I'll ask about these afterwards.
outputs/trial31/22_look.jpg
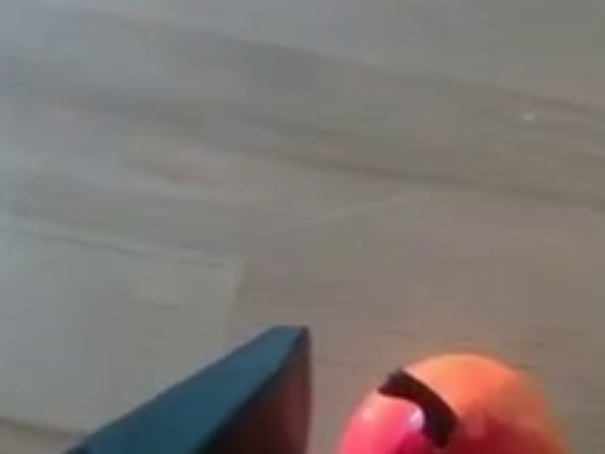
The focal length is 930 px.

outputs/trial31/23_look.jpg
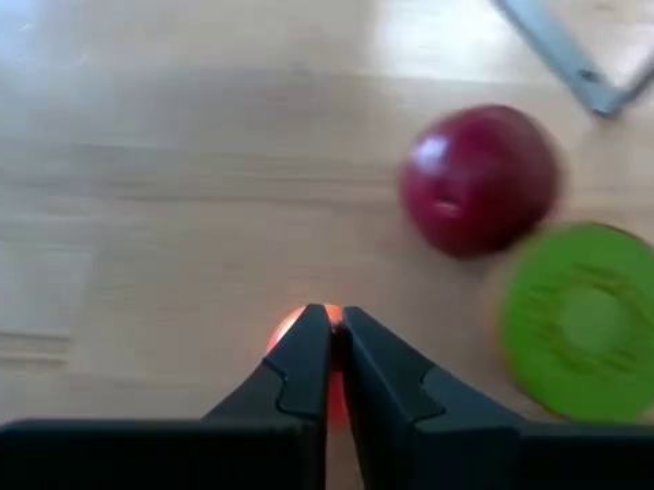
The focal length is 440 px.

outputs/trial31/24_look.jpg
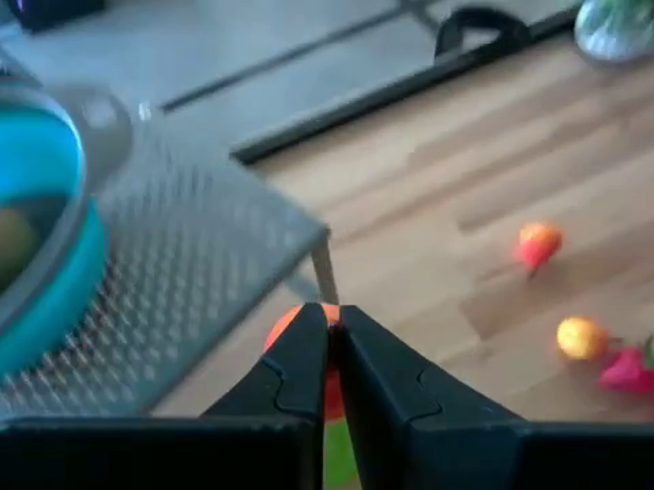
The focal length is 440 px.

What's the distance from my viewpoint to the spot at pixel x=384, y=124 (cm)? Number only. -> 50.5
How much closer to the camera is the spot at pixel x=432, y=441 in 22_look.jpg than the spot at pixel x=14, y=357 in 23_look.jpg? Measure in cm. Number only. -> 2.2
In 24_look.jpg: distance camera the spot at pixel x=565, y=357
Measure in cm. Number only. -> 36.1
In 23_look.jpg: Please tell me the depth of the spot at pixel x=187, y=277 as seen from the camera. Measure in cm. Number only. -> 14.8
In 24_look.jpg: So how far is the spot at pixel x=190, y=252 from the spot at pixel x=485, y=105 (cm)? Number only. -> 38.3
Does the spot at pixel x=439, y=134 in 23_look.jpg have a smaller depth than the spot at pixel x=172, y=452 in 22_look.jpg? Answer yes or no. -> No.
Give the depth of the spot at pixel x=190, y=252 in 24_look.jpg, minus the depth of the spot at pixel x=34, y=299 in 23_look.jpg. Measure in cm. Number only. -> 13.8
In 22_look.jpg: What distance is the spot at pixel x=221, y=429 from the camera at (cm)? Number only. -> 7.8
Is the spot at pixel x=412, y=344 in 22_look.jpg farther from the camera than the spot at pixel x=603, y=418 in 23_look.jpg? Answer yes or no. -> Yes.
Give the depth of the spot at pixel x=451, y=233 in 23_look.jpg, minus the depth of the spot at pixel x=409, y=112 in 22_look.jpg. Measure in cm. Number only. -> -3.5
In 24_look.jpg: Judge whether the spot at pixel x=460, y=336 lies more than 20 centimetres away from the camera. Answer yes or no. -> Yes.
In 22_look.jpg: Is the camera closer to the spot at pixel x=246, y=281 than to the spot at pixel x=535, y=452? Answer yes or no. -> No.
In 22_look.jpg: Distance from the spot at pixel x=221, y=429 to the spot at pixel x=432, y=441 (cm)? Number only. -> 3.9
